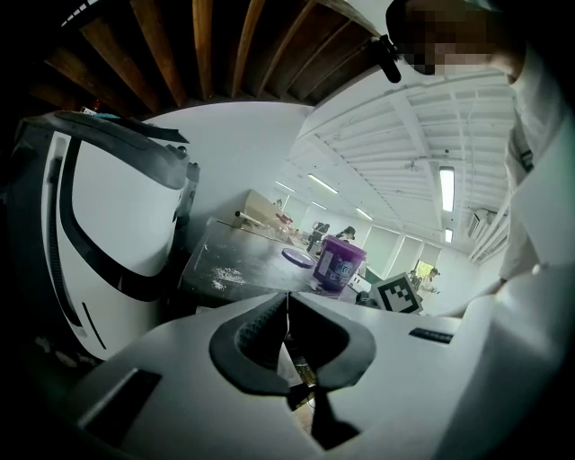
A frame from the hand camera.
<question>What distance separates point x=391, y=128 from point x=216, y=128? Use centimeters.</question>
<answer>212 cm</answer>
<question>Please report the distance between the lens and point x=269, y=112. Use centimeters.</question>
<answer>134 cm</answer>
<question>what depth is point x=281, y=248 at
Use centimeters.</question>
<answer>68 cm</answer>
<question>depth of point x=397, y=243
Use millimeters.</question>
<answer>4344 mm</answer>
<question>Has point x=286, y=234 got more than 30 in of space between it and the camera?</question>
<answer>Yes</answer>
